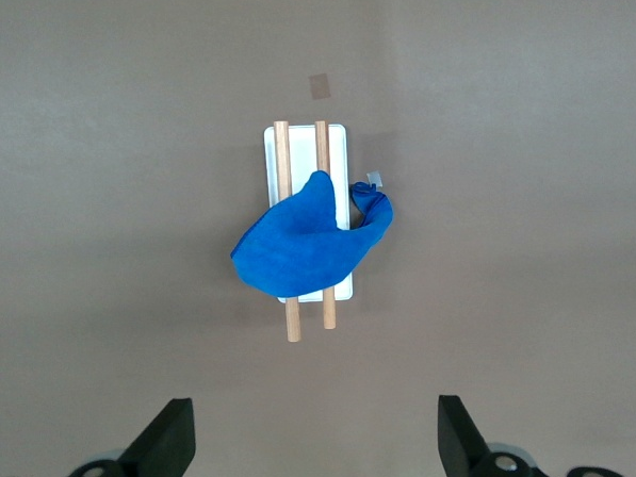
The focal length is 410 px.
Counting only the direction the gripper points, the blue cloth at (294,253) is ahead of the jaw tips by 26 centimetres.
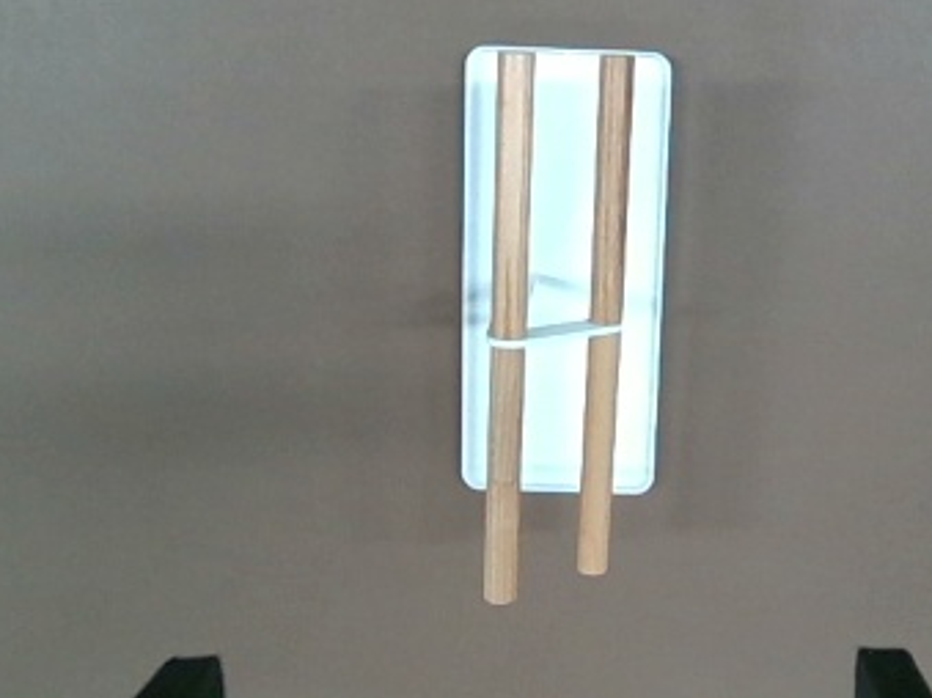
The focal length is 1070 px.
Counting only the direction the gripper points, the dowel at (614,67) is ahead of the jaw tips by 29 centimetres.
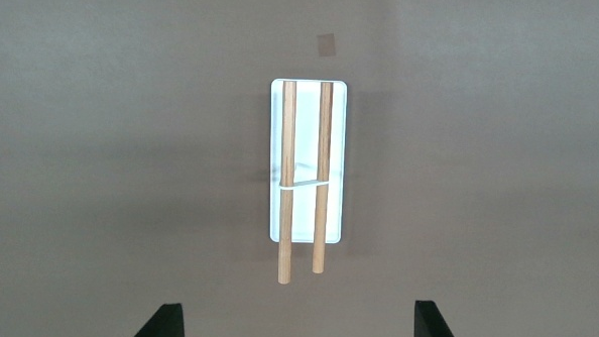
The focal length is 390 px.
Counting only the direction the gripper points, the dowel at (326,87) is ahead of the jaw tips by 29 centimetres.
